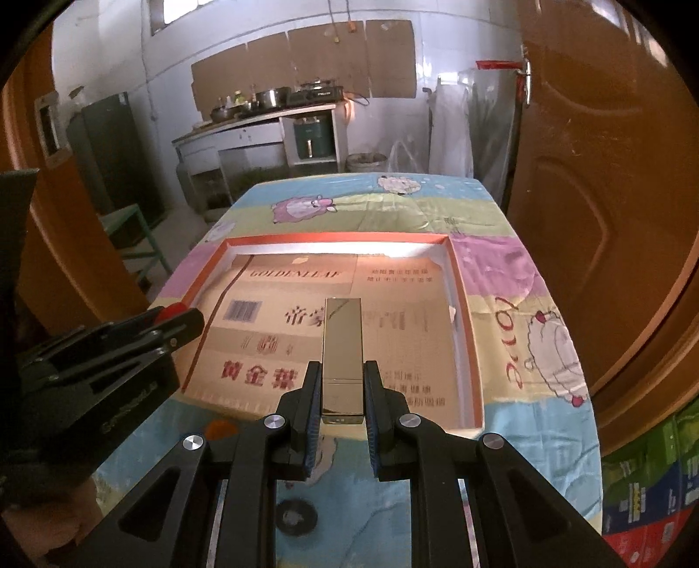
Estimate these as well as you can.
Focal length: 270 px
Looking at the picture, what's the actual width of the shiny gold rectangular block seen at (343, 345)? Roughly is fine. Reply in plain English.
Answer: The breadth of the shiny gold rectangular block seen at (343, 345) is about 2 centimeters.
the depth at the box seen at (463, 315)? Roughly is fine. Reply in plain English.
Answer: Measured from the camera, the box seen at (463, 315) is 23 centimeters away.
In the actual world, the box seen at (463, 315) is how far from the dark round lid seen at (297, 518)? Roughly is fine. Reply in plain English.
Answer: The direct distance between the box seen at (463, 315) and the dark round lid seen at (297, 518) works out to 21 centimeters.
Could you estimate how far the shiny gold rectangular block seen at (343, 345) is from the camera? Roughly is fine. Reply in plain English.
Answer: The range from the camera to the shiny gold rectangular block seen at (343, 345) is 12 centimeters.
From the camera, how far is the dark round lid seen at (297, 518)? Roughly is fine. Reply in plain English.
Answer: The dark round lid seen at (297, 518) lies at roughly 13 centimeters from the camera.
